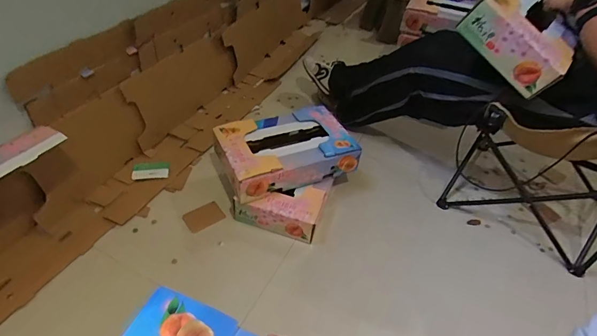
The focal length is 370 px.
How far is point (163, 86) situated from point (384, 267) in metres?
0.997

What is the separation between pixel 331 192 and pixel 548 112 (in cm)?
64.3

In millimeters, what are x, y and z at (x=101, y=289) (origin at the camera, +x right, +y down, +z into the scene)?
(-500, 307, 946)

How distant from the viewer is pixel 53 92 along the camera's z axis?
0.999 metres

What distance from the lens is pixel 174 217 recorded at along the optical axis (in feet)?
3.743

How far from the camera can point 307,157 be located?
3.575ft

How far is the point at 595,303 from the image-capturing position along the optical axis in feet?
3.619

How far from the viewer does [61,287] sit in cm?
93.5

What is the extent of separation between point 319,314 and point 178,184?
60.3 cm

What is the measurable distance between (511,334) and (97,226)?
1.239 metres

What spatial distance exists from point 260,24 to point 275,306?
135.2 centimetres

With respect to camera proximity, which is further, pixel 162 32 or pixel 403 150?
pixel 403 150

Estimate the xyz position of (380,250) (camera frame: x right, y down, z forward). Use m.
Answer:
(0.267, 0.267, 1.212)

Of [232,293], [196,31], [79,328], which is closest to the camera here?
[79,328]

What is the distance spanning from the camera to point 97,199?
45.02 inches

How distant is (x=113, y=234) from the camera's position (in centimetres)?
106.5

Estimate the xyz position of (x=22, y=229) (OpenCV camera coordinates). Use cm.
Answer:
(-75.0, 16.6, 101.4)

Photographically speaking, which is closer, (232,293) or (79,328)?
(79,328)

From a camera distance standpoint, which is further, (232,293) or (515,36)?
(232,293)

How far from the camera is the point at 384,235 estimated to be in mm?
1235

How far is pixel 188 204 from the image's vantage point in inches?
46.53

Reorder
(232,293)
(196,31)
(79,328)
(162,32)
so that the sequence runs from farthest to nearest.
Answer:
(196,31) → (162,32) → (232,293) → (79,328)

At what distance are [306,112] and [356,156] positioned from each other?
22.6 centimetres
